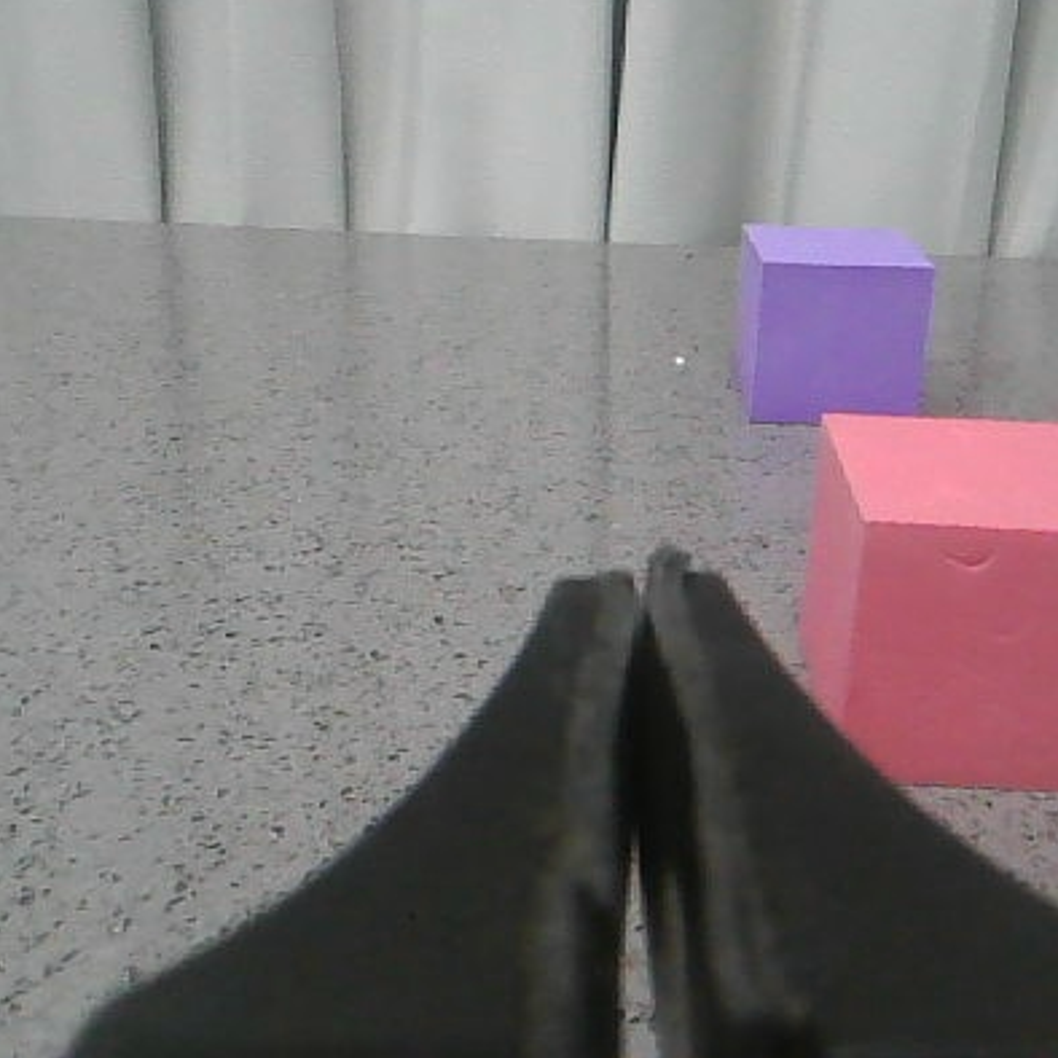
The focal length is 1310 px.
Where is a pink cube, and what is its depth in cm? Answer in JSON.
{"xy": [984, 570], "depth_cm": 26.1}
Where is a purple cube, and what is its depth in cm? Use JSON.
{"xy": [833, 296], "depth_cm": 45.9}
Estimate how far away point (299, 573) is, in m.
0.354
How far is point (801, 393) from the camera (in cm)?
47.1
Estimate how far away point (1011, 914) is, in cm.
6.7
